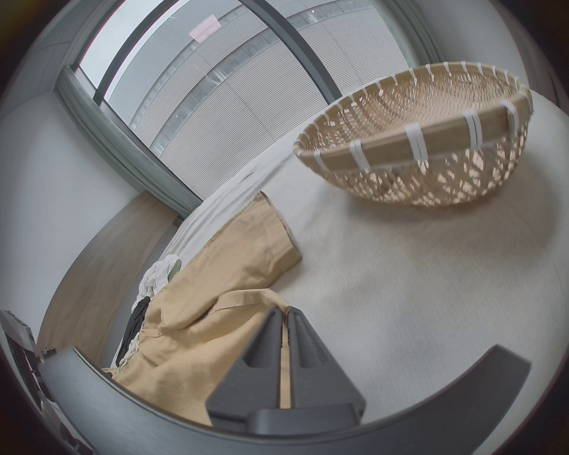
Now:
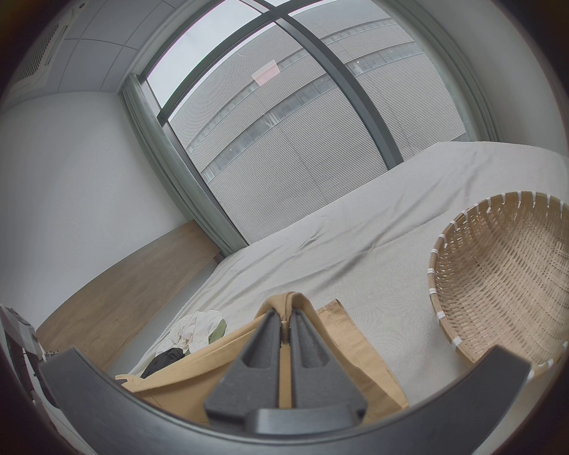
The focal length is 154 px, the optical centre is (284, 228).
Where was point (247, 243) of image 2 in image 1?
[202, 200]
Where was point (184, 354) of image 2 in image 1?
[150, 298]
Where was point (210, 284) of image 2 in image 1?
[172, 244]
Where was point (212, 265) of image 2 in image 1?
[173, 229]
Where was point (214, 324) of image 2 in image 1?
[171, 265]
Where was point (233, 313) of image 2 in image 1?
[186, 251]
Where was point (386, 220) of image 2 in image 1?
hidden
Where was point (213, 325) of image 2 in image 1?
[170, 266]
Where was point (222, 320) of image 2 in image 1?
[177, 260]
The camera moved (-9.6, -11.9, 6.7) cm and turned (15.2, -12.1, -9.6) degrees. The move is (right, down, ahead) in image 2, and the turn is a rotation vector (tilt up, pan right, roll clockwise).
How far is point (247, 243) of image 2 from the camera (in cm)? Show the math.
In image 1: (202, 200)
Lens distortion: too large to triangulate
Estimated depth ≈ 136.2 cm
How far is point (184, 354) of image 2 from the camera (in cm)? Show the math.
In image 1: (150, 298)
Lens distortion: too large to triangulate
Estimated depth ≈ 34.6 cm
